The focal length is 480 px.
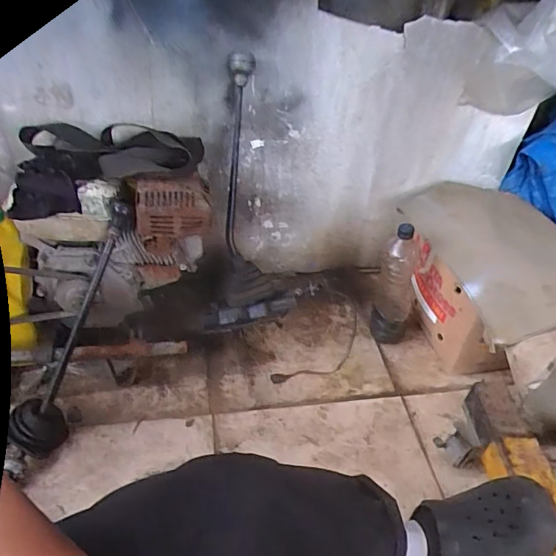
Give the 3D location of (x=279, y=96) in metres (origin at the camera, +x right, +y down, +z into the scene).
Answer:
(0.004, -0.378, 1.008)

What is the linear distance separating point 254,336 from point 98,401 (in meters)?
0.36

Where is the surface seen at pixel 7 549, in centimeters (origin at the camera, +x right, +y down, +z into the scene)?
(-16.4, 16.5, 29.5)

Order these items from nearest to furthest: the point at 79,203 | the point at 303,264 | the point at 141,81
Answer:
the point at 79,203 → the point at 141,81 → the point at 303,264

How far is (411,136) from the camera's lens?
3.676 ft

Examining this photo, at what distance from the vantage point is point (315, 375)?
1068mm

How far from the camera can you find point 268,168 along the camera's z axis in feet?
3.65

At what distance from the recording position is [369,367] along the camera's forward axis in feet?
3.58

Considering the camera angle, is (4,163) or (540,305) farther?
(4,163)

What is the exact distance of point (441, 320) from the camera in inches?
41.91

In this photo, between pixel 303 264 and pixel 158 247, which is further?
pixel 303 264

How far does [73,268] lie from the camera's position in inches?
35.55

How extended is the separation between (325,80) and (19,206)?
637mm

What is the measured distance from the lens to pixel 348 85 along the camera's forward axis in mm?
977

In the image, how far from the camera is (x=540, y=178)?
112.2cm

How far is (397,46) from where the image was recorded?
0.96 meters

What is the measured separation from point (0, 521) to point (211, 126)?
884 millimetres

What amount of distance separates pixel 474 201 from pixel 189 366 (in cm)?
75.7

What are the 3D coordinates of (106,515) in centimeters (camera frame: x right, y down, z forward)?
(-15.3, 21.2, 43.4)

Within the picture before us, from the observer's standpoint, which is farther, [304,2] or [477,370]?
[477,370]

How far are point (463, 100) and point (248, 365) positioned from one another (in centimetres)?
75.2

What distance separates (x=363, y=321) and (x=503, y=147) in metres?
0.54

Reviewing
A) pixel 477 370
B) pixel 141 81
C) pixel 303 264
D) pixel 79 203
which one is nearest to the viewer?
pixel 79 203
